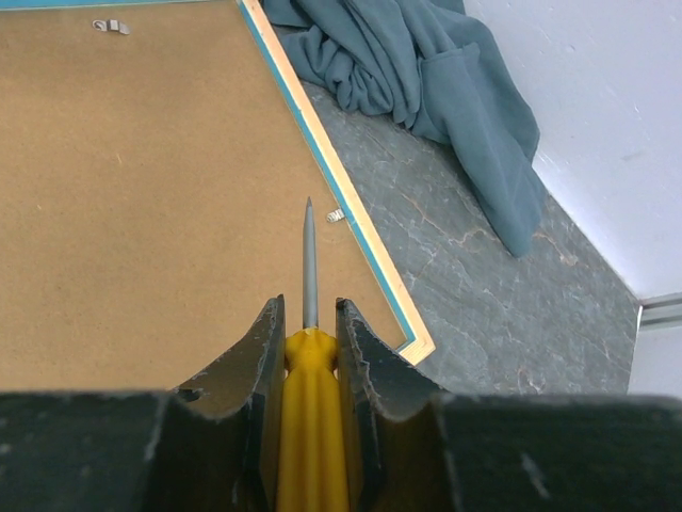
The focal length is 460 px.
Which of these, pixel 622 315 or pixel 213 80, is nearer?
pixel 213 80

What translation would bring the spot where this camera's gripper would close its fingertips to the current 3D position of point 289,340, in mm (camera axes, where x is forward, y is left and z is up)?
(-26, 5, -6)

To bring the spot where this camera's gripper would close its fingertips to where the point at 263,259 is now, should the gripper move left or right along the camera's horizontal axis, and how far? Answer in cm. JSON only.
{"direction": "left", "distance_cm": 4.4}

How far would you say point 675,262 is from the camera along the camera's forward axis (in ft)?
1.86

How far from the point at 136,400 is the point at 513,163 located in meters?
0.50

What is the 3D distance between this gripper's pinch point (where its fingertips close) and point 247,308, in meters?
0.16

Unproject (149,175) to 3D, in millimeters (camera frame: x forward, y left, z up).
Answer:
(285, 121, 51)

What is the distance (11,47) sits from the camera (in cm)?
26.3

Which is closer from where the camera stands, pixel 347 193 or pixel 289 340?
pixel 289 340

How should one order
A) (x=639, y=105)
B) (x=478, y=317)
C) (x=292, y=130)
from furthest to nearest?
(x=639, y=105), (x=478, y=317), (x=292, y=130)

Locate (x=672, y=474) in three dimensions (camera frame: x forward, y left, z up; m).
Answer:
(0.031, -0.022, -0.014)

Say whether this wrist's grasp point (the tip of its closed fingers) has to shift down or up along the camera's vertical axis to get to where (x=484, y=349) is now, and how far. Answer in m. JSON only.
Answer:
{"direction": "down", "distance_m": 0.066}

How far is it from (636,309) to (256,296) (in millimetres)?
511

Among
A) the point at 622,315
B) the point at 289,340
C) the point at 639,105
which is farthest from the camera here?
the point at 622,315

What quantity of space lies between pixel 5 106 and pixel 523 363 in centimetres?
45.1

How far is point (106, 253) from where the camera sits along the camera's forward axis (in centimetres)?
26.2

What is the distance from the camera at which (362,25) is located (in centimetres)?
37.3

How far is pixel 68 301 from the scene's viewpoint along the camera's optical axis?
0.810 feet

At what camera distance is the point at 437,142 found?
0.47 meters

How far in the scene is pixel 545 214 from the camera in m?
0.54

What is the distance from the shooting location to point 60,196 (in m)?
0.25

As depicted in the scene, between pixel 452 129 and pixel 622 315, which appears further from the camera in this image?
pixel 622 315

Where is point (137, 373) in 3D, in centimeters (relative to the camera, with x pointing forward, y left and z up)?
(25.5, 11.5, -6.7)

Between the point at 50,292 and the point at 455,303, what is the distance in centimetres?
31.3

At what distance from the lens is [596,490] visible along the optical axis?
3.0 cm

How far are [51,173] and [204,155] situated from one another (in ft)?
0.31

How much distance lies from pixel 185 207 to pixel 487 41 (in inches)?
13.79
